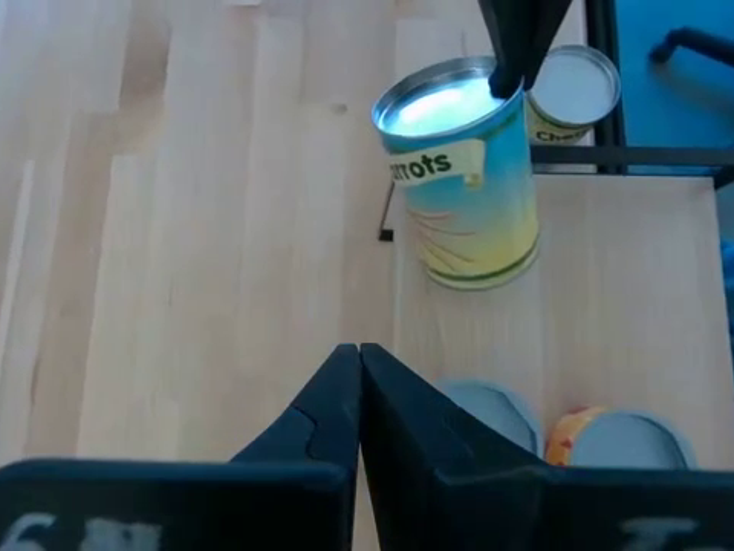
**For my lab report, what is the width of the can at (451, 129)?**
My estimate is 0.061 m.

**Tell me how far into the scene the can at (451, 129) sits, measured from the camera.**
It's about 0.209 m away.

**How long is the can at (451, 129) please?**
I make the can at (451, 129) about 0.117 m.

